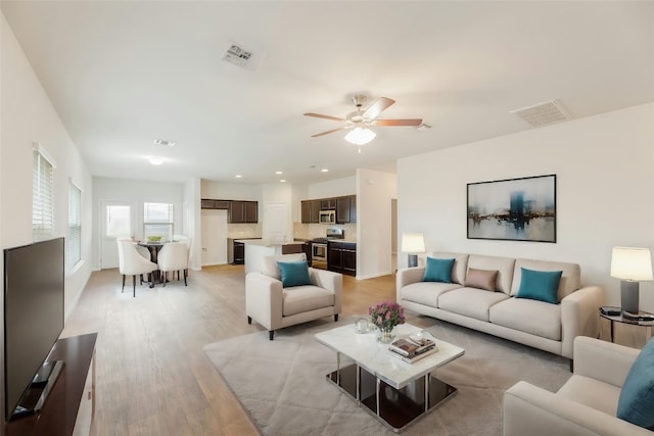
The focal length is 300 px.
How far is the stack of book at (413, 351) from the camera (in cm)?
226.0
